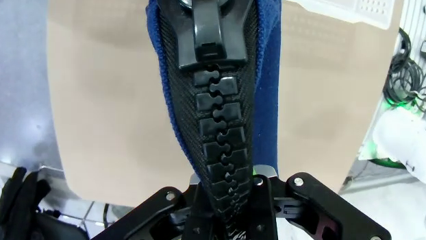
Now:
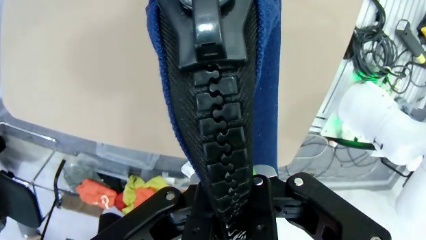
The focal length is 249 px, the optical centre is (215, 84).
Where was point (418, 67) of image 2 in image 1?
out of view
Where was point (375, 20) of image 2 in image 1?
[401, 48]
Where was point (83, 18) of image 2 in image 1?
[143, 116]
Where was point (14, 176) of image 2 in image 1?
[60, 214]
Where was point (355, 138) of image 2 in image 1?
[388, 159]
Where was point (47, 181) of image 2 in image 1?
[95, 215]
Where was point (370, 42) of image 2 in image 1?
[398, 70]
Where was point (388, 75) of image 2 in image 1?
[416, 98]
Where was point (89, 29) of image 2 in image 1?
[150, 124]
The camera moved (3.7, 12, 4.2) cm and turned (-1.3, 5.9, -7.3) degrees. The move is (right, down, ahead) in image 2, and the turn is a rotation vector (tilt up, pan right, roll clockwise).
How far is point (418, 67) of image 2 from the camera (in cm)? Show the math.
In image 1: out of view, so can't triangulate
Depth ≈ 63.2 cm
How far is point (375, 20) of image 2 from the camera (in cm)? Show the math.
In image 1: (401, 48)
Lens distortion: too large to triangulate
Depth ≈ 55.2 cm
